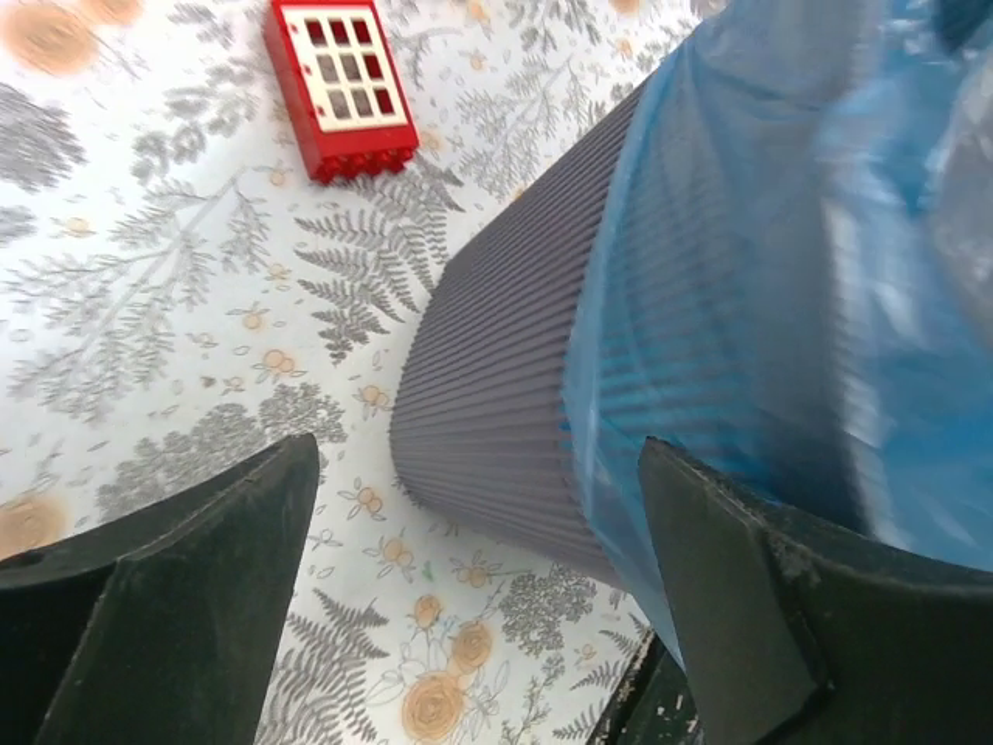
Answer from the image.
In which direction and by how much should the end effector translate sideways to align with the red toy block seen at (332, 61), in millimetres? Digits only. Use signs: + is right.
-88
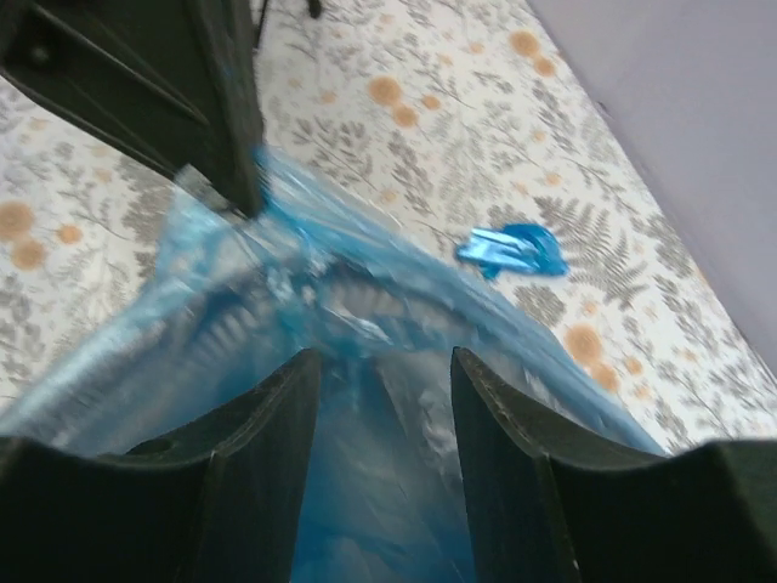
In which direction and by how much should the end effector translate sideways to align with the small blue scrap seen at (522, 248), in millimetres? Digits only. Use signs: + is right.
137
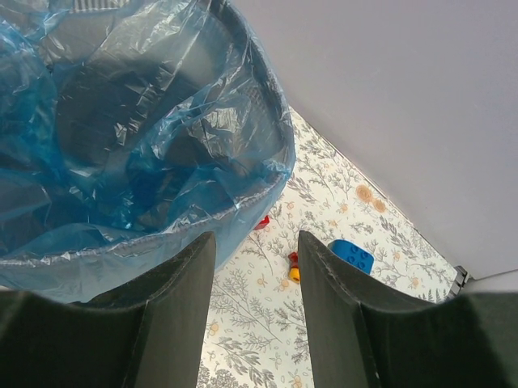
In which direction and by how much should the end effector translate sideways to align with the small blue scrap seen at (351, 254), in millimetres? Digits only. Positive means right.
125
